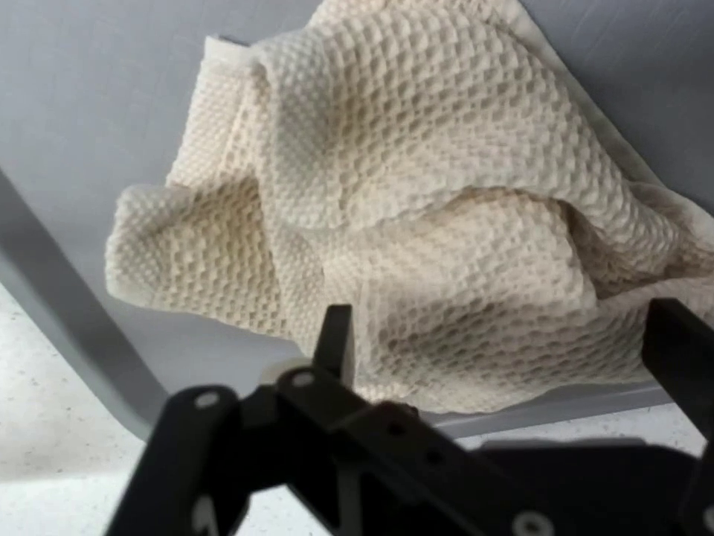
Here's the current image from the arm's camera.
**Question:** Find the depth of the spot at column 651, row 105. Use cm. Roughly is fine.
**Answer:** The camera is 17 centimeters from the spot at column 651, row 105.

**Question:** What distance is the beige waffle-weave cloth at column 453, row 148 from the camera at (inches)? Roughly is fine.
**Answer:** About 6 inches.

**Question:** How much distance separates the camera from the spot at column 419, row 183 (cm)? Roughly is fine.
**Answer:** Looks like 16 centimeters.

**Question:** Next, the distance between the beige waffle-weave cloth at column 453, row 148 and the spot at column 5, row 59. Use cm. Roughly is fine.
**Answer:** Looks like 16 centimeters.

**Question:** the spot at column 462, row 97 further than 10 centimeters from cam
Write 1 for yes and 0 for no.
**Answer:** 1

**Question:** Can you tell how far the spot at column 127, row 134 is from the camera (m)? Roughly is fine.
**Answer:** 0.20 meters or so.

